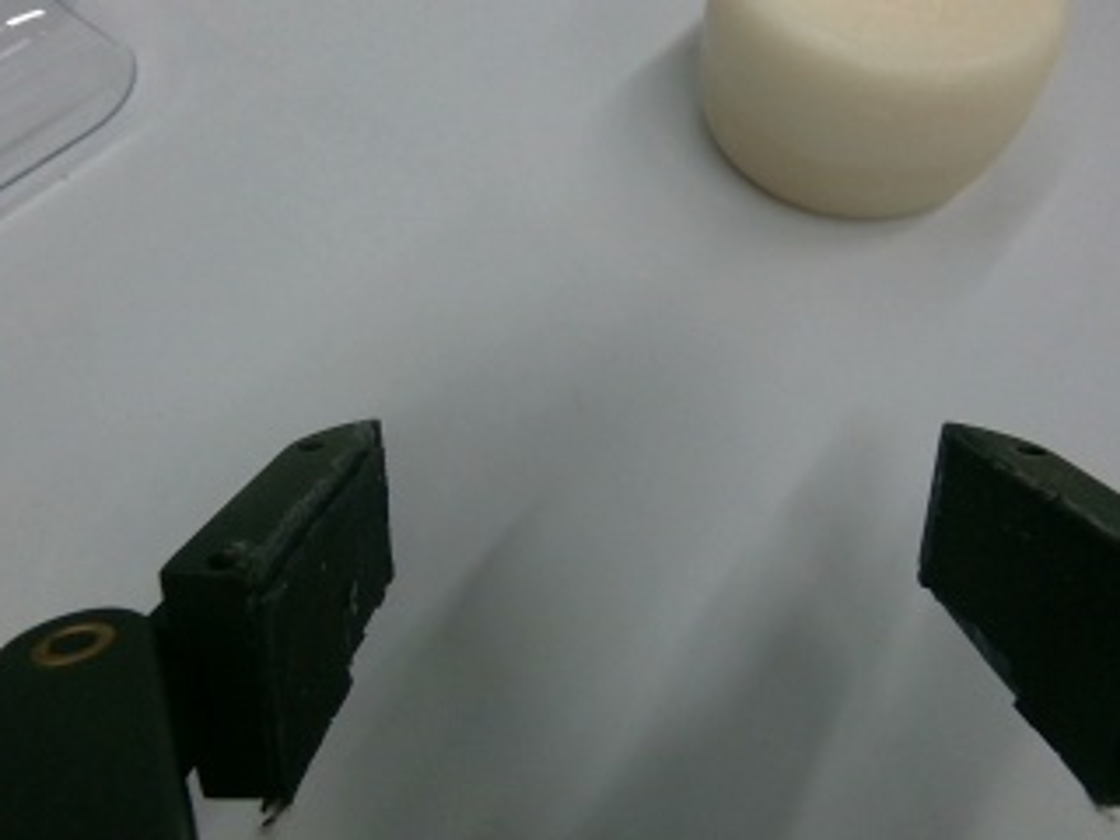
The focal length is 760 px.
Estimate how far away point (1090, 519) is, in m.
0.070
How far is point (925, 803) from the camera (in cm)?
11.5
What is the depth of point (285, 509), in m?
0.073
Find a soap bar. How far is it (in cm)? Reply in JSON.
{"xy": [866, 96], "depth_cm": 12.7}
